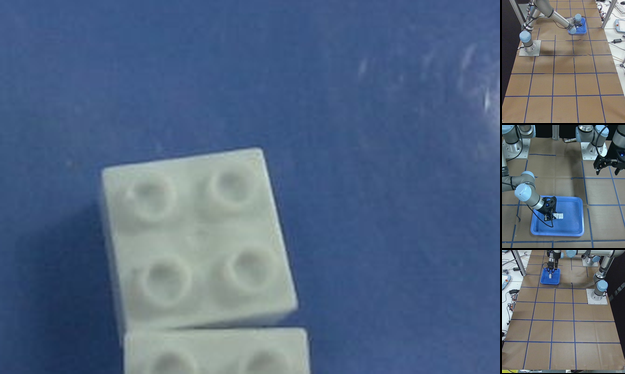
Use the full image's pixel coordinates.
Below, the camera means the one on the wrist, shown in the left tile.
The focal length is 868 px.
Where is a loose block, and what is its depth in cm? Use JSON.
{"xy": [197, 239], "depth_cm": 16.1}
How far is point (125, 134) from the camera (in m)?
0.19
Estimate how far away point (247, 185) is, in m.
0.17
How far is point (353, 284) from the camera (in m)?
0.18
